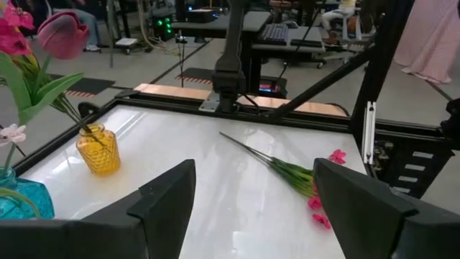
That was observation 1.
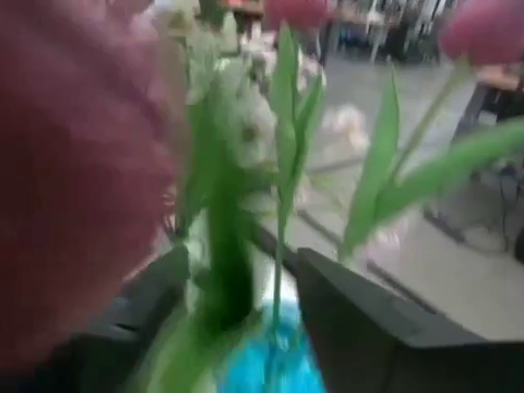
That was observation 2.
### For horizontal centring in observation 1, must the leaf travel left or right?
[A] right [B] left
A

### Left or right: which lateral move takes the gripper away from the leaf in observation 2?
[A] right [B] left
B

